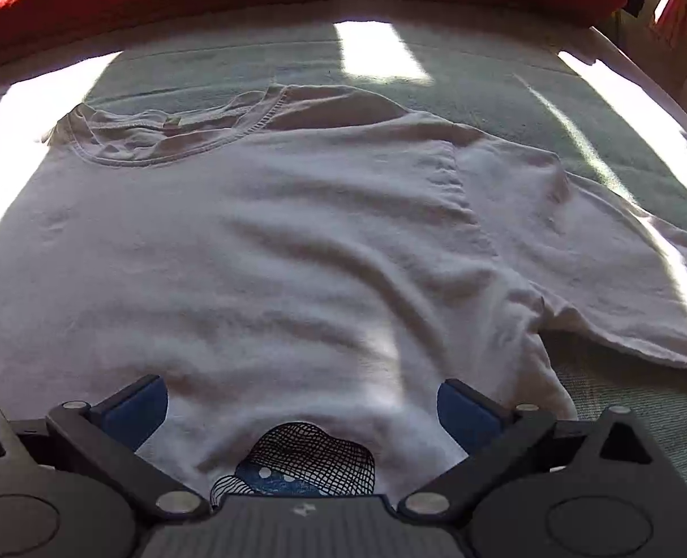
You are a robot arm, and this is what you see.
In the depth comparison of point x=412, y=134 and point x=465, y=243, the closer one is point x=465, y=243.
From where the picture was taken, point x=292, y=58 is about 0.373 meters away.
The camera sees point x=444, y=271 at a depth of 0.203 meters.
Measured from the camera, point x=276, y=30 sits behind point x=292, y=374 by 0.259 meters.
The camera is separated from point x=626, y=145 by 0.329 meters.
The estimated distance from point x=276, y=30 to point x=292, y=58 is 0.098 meters.
